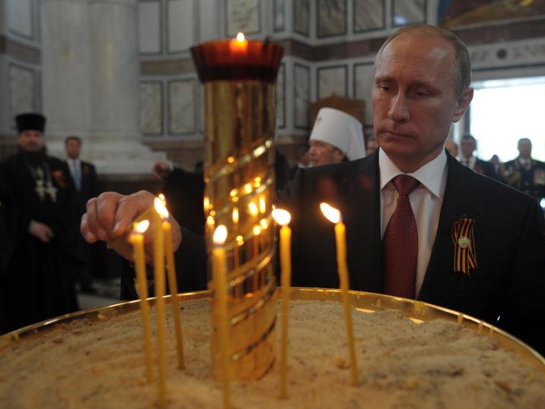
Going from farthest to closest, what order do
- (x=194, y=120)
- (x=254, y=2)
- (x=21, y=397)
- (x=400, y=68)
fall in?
(x=194, y=120), (x=254, y=2), (x=400, y=68), (x=21, y=397)

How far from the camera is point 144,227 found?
928mm

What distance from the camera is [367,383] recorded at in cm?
67

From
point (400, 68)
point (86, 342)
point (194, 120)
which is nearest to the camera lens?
point (86, 342)

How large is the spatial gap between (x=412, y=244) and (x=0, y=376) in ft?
3.75

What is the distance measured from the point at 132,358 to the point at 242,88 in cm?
40

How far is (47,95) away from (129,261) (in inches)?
261

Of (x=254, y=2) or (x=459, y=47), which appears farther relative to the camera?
(x=254, y=2)

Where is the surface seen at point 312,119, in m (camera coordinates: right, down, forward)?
(0.86, -1.84, 11.85)

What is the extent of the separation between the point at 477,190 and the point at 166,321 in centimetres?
105

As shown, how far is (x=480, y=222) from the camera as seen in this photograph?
1553 mm

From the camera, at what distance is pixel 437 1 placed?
1073cm

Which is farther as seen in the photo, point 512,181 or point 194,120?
point 194,120

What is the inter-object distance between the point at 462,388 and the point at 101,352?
1.63ft

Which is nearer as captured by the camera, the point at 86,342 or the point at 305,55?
the point at 86,342

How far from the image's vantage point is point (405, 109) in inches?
61.4

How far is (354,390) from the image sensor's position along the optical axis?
25.6 inches

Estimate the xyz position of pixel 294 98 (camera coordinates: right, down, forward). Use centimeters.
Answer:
(47, -224, 1156)

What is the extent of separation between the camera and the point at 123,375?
2.37 feet

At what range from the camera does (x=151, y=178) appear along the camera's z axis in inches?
277

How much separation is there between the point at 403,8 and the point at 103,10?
6444 millimetres

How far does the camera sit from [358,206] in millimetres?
1684

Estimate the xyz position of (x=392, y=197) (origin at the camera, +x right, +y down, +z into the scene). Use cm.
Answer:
(38, -2, 171)
